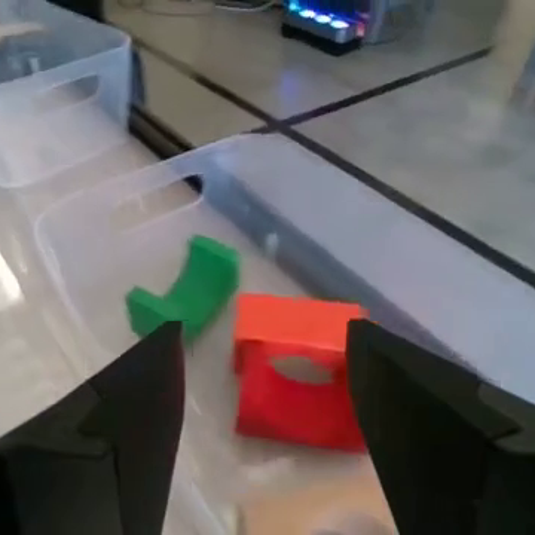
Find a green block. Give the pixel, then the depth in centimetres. (186, 290), 26.0 centimeters
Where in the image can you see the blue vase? This image doesn't seem to have a blue vase in it.
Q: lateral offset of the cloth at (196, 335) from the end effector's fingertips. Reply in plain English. I can't spot any cloth.
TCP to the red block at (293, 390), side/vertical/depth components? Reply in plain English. 2.3 centimeters right, 6.8 centimeters down and 8.0 centimeters forward from the fingertips.
